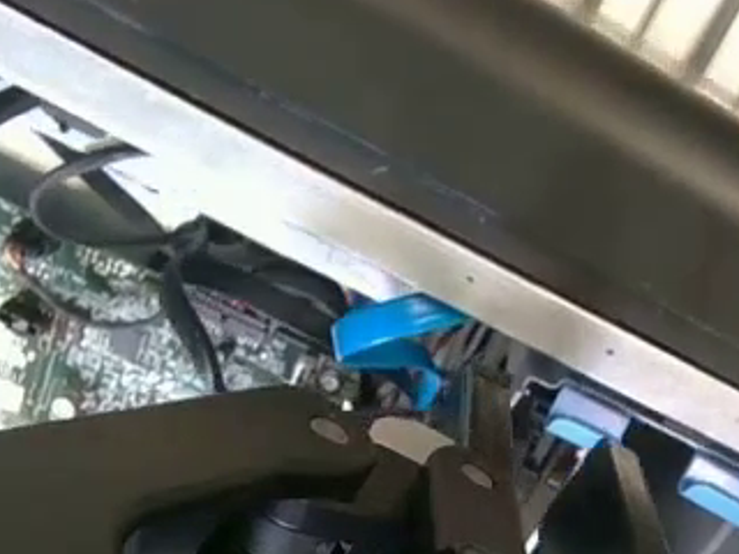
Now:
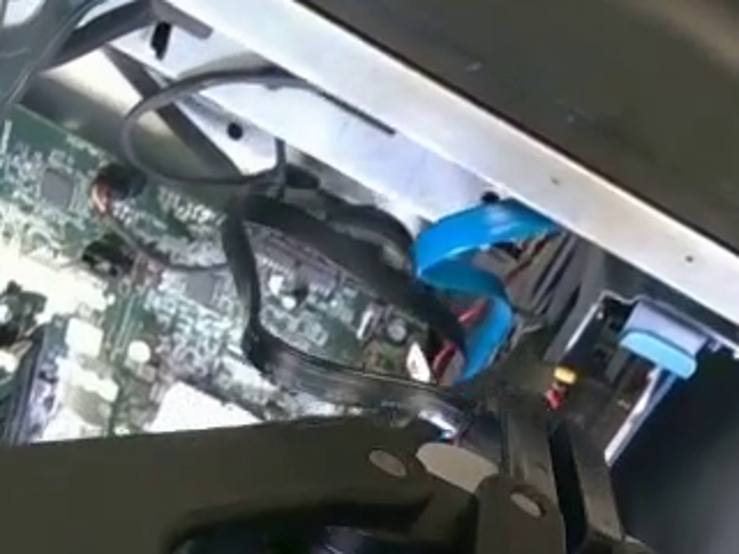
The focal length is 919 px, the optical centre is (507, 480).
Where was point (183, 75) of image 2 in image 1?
[91, 147]
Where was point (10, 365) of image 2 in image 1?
out of view
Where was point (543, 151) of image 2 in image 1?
[457, 250]
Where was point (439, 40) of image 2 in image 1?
[345, 142]
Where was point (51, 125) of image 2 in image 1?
out of view
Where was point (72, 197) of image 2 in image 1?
out of view
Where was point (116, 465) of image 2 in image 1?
on the gripper
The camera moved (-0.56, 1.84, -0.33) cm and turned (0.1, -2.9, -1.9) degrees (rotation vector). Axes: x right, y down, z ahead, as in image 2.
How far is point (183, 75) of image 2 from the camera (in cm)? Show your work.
Same point in image 1: (91, 147)
Lens distortion: small
Corrected for the turn = (91, 147) rotated by (-0.1, 2.9, 1.9) degrees = (157, 143)
Shift in y = 143 - 75 = 68 px
Pixels from centre = 143 - 480 = -337 px
Depth = (focal length * move down - pixels from centre * move ahead) / shift = (919 * 1.84 - (-337) * (-0.33)) / 68 = (1690.96 - 111.21) / 68 = 1579.75 / 68 = 23.2 cm
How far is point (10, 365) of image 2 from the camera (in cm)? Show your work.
Same point in image 1: out of view, so can't triangulate
Estimated depth: about 34.7 cm
